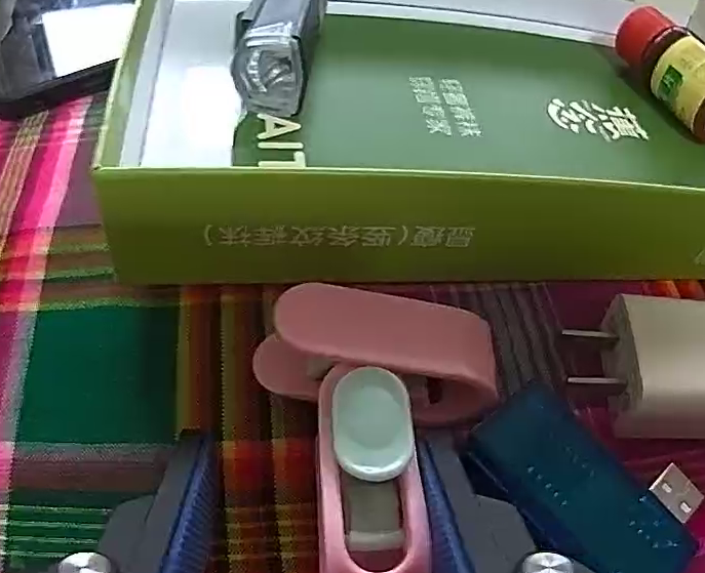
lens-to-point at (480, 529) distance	8.7 cm
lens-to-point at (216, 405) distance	13.2 cm
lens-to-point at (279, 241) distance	13.2 cm
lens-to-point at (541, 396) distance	12.4 cm
